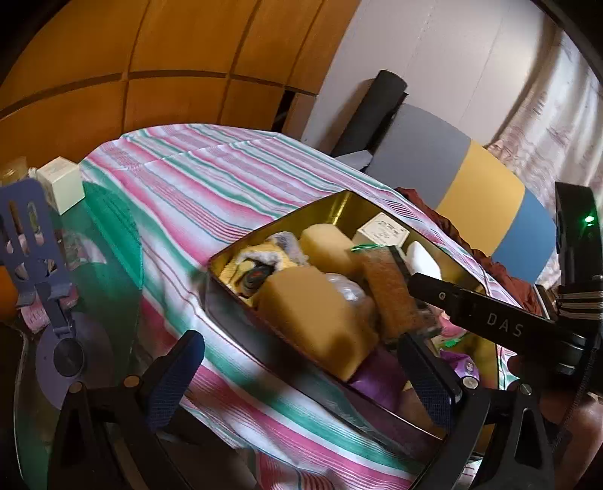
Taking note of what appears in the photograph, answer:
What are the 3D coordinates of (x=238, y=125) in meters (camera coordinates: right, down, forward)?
(-0.248, -0.566, 0.802)

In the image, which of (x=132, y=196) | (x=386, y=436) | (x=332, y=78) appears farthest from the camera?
(x=332, y=78)

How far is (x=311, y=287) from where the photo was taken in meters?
0.152

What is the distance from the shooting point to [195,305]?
17.2 cm

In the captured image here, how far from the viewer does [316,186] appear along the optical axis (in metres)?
0.432

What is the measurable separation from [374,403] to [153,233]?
0.817 ft

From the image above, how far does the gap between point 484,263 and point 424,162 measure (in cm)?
59.7

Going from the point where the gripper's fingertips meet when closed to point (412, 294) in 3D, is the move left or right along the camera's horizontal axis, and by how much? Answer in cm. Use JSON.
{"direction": "right", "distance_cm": 8.5}

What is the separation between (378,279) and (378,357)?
0.237ft

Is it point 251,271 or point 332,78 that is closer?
point 251,271

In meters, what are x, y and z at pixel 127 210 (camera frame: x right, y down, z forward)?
(-0.214, -0.067, 0.227)

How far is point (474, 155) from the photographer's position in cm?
75.4

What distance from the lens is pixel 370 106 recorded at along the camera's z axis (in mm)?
932

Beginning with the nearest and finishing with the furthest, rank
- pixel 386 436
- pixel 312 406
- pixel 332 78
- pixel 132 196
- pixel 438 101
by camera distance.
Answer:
pixel 386 436 → pixel 312 406 → pixel 132 196 → pixel 438 101 → pixel 332 78

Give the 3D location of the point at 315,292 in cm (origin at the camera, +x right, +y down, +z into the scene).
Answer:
(1.0, 1.8, 15.0)

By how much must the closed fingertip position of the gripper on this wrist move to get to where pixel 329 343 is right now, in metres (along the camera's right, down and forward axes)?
(0.018, 0.013, 0.002)

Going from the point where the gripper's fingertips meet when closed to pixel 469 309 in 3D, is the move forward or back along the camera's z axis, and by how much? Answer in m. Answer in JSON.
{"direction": "back", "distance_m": 0.038}

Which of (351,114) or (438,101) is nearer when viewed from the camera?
(438,101)

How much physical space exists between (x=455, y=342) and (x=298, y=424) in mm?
220

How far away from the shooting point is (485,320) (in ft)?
0.272

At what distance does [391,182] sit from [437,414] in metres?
1.067

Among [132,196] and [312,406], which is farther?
[132,196]

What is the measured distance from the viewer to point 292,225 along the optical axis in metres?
0.240

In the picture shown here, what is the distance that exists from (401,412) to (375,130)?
3.901 feet

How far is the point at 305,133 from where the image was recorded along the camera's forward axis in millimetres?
1322

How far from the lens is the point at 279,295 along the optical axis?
140 millimetres

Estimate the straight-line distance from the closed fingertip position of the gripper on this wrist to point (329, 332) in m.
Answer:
0.021
